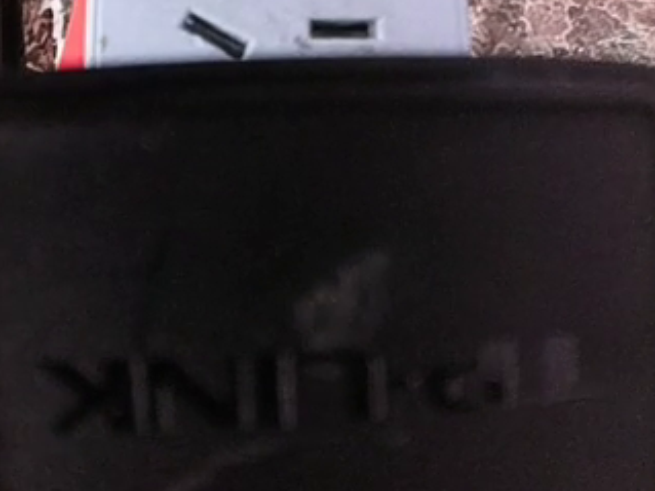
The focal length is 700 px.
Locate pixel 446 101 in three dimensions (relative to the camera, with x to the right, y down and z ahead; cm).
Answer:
(0.9, -1.1, 5.1)

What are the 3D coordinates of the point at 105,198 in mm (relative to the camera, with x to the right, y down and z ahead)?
(-16, -3, 49)

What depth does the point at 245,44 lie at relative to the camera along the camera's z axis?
2.85 inches

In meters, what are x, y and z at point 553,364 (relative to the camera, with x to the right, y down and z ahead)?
(0.018, 0.009, 0.053)

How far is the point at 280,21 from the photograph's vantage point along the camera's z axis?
0.238ft

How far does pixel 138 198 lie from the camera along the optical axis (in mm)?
49

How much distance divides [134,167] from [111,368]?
0.015m

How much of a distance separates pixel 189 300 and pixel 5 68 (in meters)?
0.377

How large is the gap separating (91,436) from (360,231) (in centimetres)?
2.5

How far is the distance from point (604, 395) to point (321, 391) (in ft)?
0.076

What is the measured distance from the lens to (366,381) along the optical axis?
0.051 meters

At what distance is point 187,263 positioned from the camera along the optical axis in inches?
1.95

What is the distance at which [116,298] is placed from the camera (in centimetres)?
4.9

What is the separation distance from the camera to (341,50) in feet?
0.242

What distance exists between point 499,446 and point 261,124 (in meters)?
0.031

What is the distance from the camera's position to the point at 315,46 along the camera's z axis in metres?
0.073

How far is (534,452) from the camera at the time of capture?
0.053 metres
